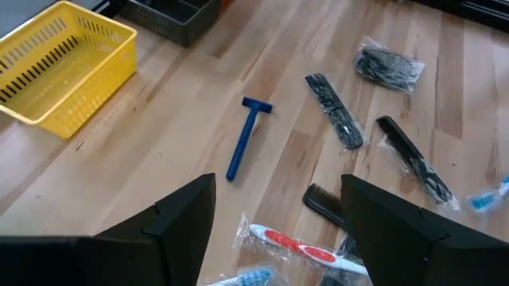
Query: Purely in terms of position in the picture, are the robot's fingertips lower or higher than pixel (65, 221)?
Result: Higher.
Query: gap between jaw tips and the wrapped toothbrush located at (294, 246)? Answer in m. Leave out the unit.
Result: 0.170
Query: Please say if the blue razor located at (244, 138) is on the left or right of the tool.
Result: left
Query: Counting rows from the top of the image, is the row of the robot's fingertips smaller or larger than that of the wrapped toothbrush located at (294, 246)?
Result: Smaller.
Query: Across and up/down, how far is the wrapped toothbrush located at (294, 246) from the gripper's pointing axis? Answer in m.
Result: right: 0.028 / down: 0.126
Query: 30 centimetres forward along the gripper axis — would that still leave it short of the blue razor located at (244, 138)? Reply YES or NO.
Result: NO.
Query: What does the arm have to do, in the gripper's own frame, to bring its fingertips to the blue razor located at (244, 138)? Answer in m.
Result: left: 0.024 / down: 0.041 / forward: 0.194
